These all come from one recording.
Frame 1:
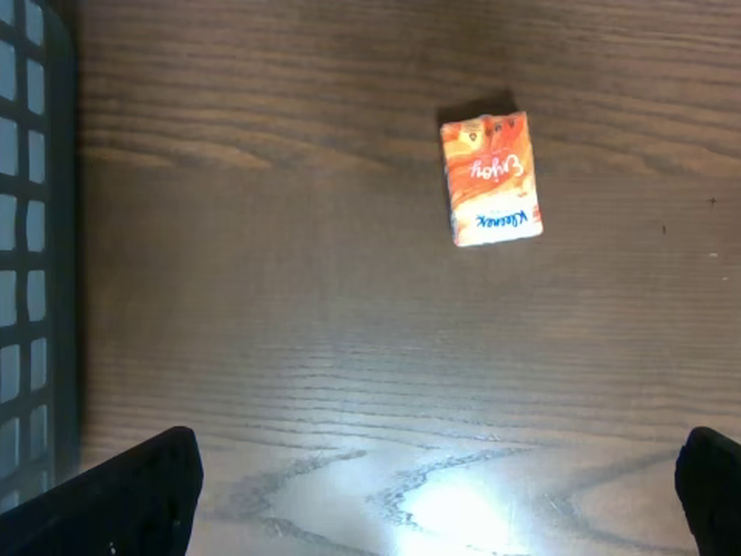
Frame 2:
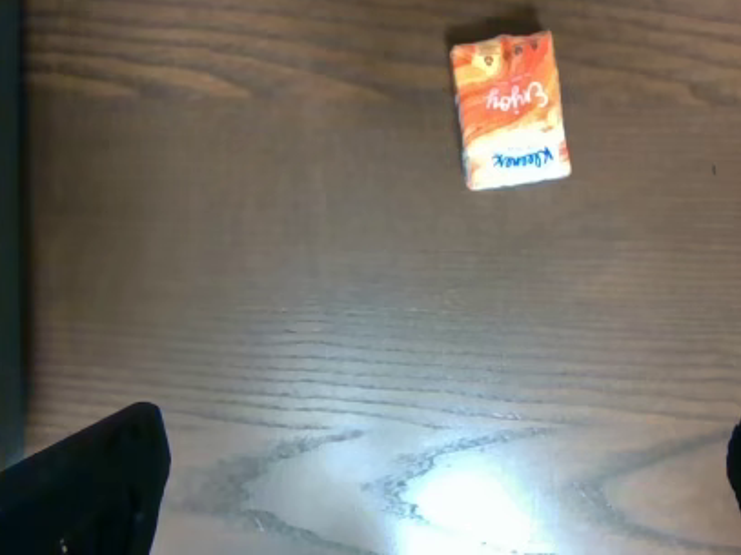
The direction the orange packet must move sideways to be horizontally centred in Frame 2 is left.
